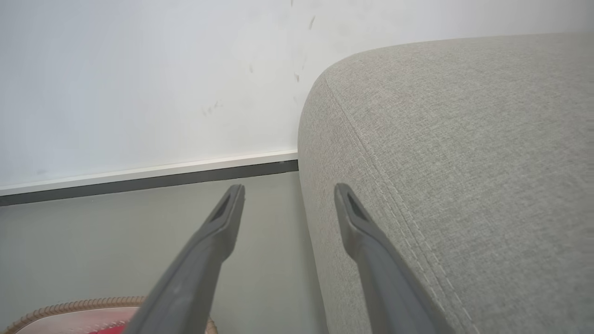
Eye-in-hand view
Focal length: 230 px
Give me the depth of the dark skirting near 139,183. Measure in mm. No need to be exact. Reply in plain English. In camera coordinates, the dark skirting near 139,183 has a depth of 609 millimetres.
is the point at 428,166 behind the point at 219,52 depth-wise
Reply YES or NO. NO
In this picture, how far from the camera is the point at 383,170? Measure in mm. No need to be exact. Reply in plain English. The image puts the point at 383,170 at a depth of 155 millimetres.
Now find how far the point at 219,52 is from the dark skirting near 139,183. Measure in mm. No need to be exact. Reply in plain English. The dark skirting near 139,183 and the point at 219,52 sit about 426 millimetres from each other.
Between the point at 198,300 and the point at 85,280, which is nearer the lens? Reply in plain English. Comparing the point at 85,280 with the point at 198,300, the nearer to the camera is the point at 198,300.
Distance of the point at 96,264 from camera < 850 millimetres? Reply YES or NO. YES
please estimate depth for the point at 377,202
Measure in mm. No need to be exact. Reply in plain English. The point at 377,202 is at a depth of 148 millimetres.
